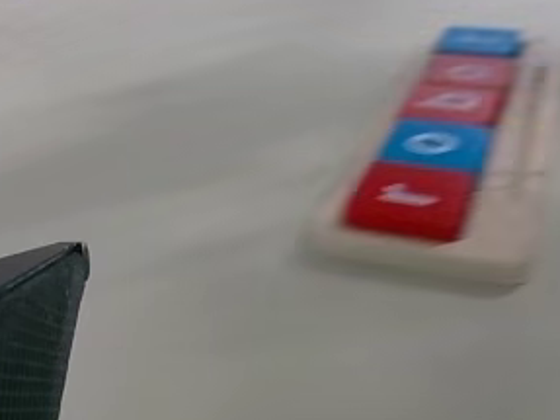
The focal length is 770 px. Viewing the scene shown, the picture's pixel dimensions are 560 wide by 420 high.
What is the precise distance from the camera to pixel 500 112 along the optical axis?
24.6 cm

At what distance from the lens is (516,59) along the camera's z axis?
0.923 feet

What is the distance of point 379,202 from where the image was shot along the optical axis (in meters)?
0.200

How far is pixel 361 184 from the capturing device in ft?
0.679

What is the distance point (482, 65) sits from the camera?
272 mm

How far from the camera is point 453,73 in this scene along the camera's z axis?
26.7 cm

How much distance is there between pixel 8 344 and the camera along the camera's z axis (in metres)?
0.073

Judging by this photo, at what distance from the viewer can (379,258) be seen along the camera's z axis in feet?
0.632

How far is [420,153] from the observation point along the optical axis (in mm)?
220
